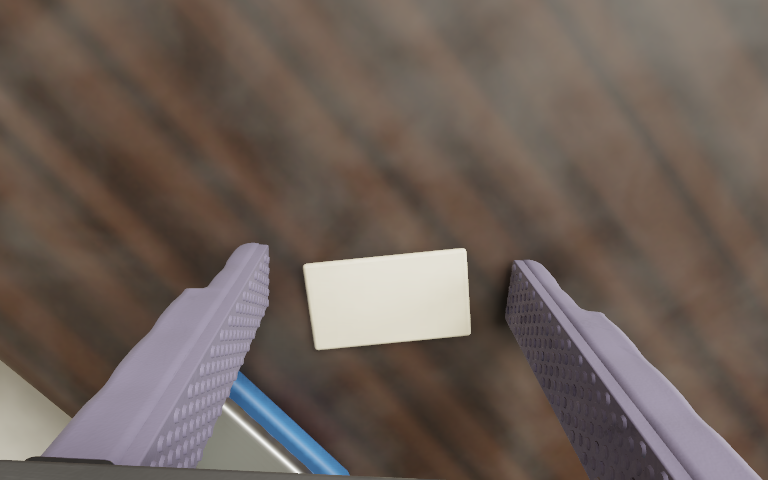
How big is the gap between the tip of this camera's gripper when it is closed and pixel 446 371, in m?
0.044

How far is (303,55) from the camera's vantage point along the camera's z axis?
7.24 inches

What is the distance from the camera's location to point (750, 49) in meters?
0.186

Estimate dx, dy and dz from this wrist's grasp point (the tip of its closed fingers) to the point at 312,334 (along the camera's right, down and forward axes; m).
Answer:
(-0.029, 0.020, 0.006)

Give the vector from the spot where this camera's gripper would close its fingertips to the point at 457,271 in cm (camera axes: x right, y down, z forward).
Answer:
(2.5, -0.4, -0.4)

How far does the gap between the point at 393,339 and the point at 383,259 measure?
0.106ft

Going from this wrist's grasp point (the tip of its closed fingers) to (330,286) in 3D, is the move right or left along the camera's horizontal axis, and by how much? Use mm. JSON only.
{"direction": "left", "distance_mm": 22}

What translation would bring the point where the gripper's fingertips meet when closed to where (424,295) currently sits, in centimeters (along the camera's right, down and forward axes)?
(1.3, 0.5, -0.1)

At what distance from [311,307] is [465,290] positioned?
5.7 centimetres

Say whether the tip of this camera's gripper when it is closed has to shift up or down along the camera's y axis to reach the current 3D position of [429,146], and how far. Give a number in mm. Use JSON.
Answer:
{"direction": "up", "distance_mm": 48}

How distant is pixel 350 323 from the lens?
209mm

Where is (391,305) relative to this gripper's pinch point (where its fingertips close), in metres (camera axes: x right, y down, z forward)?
(0.001, 0.009, 0.000)

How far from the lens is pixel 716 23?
18.4cm

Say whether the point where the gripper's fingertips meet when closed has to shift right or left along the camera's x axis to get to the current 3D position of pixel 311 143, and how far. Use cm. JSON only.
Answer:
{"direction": "left", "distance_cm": 2.7}

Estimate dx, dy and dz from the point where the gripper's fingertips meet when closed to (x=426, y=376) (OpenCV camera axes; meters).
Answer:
(0.015, 0.038, 0.012)

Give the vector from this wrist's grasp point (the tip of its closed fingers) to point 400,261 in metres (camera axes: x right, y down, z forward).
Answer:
(0.004, -0.008, -0.005)

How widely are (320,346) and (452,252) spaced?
6.1cm

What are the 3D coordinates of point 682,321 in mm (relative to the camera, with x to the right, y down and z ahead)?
(115, 31, 215)

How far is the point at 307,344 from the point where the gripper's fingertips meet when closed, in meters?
0.040

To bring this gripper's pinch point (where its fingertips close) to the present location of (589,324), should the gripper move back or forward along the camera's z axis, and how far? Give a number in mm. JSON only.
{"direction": "back", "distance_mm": 55}
